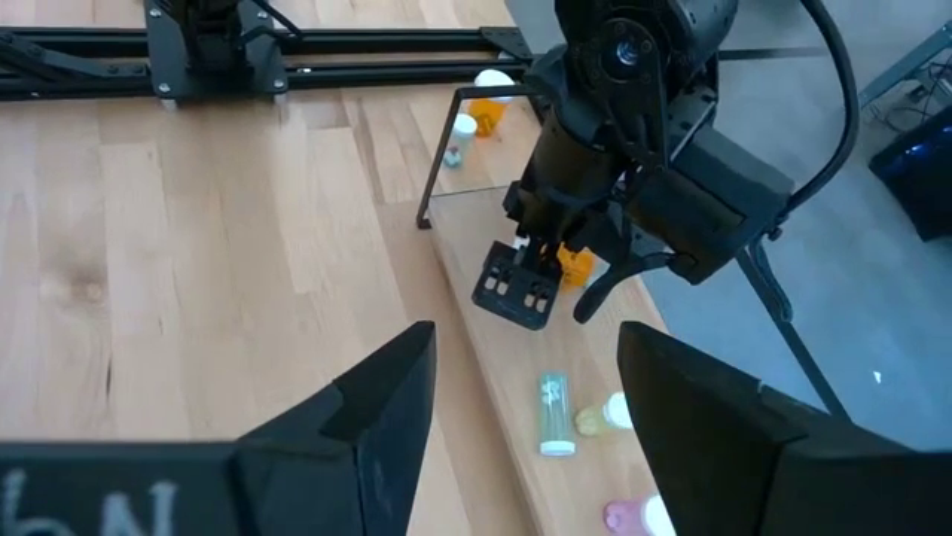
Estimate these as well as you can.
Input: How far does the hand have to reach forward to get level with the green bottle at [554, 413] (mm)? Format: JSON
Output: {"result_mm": 237}
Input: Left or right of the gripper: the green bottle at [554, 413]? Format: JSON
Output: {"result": "right"}
